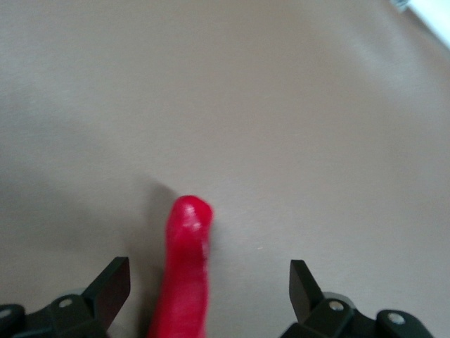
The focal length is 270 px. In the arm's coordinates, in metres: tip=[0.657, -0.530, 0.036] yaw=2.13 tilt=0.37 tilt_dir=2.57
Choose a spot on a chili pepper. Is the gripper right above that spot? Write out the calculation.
Chili pepper: at (185, 278)
Where the gripper would land: (206, 271)
Offset right in the image ≈ -0.014 m
Offset up in the image ≈ -0.002 m
Image right, in the arm's axes = (cos(yaw), sin(yaw)) = (cos(2.13), sin(2.13)) = (-0.531, 0.848)
Image up, in the arm's axes = (-sin(yaw), cos(yaw)) = (-0.848, -0.531)
Move = offset right × image right + offset up × image up = -0.014 × (-0.531, 0.848) + (-0.002) × (-0.848, -0.531) = (0.009, -0.011) m
Target = tip + move = (0.657, -0.530) + (0.009, -0.011) = (0.666, -0.541) m
Length of the move = √(0.009² + (-0.011)²) = 0.014 m
Lined up (within 0.02 m)? 0.014 < 0.02, so yes
